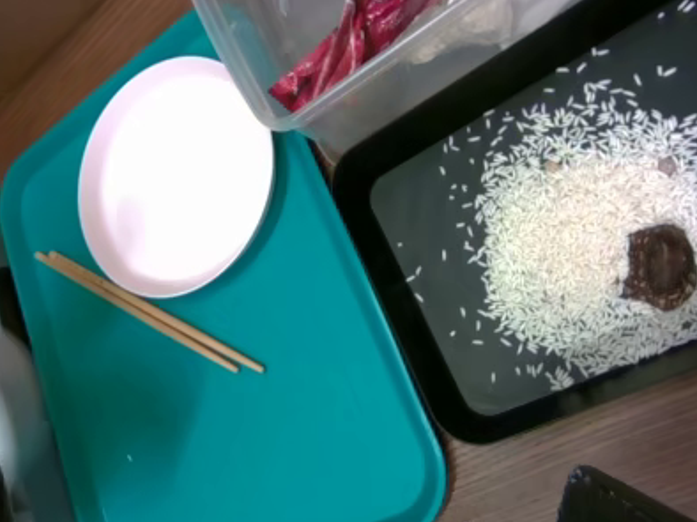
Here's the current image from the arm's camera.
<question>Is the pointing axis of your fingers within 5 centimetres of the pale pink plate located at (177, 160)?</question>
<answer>no</answer>
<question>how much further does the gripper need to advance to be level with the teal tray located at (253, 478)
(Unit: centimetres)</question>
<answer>about 24.1 centimetres</answer>
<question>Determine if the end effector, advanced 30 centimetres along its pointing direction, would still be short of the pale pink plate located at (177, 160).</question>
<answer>yes</answer>
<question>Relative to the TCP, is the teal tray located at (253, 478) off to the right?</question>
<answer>no</answer>
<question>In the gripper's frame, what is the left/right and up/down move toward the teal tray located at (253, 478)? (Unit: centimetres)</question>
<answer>left by 2.1 centimetres, down by 22.3 centimetres</answer>
